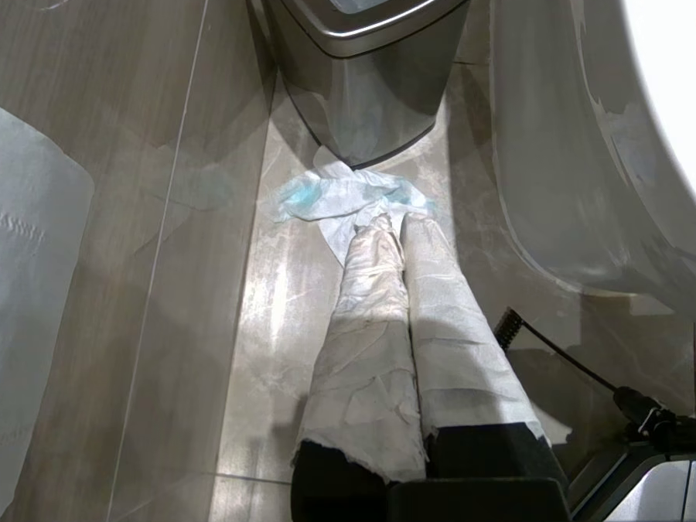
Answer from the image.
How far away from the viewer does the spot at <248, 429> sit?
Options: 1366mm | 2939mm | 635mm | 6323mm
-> 635mm
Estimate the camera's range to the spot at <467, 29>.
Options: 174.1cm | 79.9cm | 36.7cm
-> 79.9cm
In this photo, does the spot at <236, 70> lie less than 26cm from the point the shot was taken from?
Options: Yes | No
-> No
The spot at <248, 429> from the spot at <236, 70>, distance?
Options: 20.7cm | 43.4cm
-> 43.4cm
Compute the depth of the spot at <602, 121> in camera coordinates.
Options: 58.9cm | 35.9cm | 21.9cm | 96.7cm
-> 35.9cm
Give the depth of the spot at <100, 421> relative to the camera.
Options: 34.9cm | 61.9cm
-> 34.9cm
